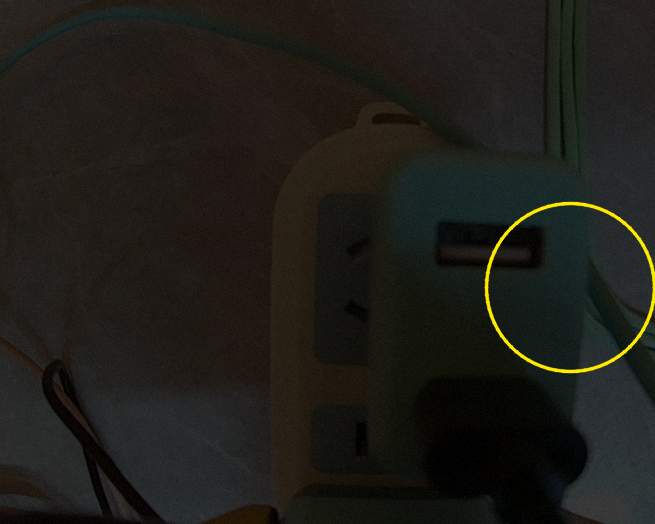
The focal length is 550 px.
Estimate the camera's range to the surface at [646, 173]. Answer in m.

0.135

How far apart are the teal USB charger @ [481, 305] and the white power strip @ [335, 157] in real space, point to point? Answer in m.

0.042

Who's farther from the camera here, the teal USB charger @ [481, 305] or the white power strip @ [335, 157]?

white power strip

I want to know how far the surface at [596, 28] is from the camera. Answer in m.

0.133

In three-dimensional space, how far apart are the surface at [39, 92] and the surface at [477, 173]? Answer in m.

0.132

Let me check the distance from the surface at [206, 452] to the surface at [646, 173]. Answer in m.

0.146

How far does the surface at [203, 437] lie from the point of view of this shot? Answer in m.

0.139

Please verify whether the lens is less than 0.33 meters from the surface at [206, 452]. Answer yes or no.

Yes

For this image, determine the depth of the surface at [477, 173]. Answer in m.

0.059

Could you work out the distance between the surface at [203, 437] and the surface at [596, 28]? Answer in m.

0.160

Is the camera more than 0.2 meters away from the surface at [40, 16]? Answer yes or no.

No

